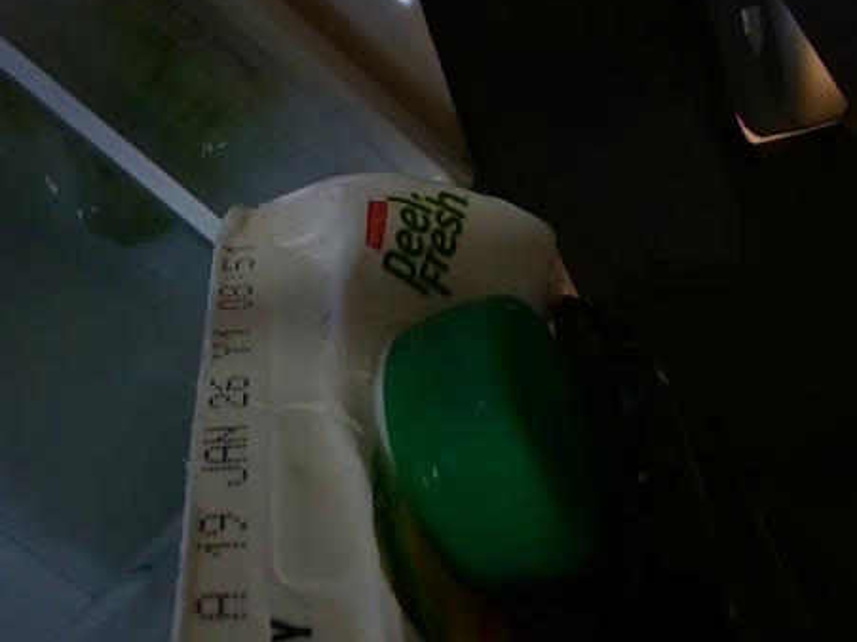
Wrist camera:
how far away is the green cap from the camera in this shot
Use centimeters. Just the number.
7.0
Looking at the green cap, how wide is it in centimeters? Just the number.
1.9
Can u tell how long the green cap is
Use centimeters. Just the number.
2.7
